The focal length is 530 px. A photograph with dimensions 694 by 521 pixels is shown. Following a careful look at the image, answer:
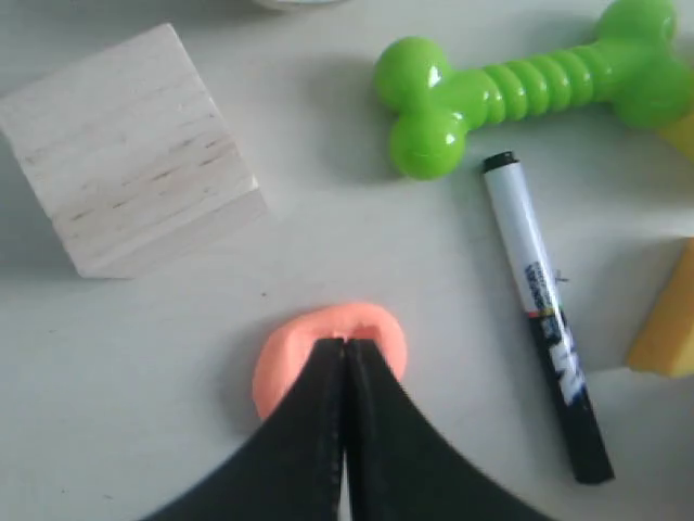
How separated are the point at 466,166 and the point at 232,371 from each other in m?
0.135

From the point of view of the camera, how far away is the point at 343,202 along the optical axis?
0.233 metres

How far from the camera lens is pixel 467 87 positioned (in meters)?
0.214

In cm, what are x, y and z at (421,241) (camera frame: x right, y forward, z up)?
(3.4, 23.5, -0.2)

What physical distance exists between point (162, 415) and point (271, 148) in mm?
120

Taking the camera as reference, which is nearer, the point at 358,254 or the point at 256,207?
the point at 256,207

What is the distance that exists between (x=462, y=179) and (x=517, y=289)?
0.054 m

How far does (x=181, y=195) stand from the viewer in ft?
0.549

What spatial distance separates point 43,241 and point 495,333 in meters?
0.194

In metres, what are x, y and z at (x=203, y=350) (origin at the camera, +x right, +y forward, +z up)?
(-0.059, 0.223, -0.047)

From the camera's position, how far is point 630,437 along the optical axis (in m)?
0.239

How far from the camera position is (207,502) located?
6.0cm

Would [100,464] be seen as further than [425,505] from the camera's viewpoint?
Yes

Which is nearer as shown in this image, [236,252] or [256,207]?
[256,207]

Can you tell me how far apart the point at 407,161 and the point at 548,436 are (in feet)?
0.443

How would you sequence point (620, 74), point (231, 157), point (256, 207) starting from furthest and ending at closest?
point (620, 74) → point (256, 207) → point (231, 157)

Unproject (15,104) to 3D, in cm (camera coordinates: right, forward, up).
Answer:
(-10.0, 16.4, 4.0)

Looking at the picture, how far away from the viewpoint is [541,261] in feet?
0.740

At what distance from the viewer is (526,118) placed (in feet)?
0.800

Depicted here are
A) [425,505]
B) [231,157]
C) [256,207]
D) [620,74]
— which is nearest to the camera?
[425,505]

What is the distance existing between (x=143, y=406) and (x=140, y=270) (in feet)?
0.189

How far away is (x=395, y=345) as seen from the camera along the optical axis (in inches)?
8.78

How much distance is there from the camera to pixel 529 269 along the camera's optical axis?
22.6 centimetres
